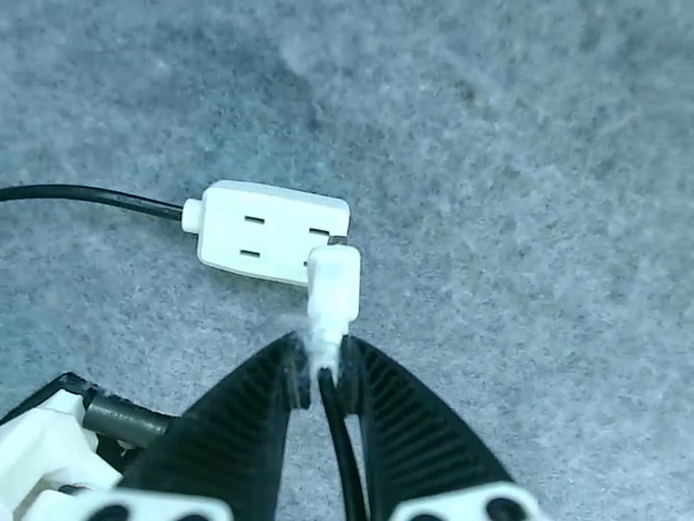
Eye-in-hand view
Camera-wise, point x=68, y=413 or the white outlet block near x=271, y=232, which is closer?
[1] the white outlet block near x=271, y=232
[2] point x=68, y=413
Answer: [1] the white outlet block near x=271, y=232
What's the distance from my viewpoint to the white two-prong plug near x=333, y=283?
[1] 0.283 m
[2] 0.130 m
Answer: [2] 0.130 m
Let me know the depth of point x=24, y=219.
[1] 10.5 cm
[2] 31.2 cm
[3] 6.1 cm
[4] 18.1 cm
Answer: [4] 18.1 cm
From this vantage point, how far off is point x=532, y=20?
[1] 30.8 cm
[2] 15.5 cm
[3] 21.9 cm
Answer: [2] 15.5 cm
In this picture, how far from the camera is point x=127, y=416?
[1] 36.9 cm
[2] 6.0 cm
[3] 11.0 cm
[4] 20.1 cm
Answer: [4] 20.1 cm
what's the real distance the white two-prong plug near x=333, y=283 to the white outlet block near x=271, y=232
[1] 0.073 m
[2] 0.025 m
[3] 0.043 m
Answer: [3] 0.043 m
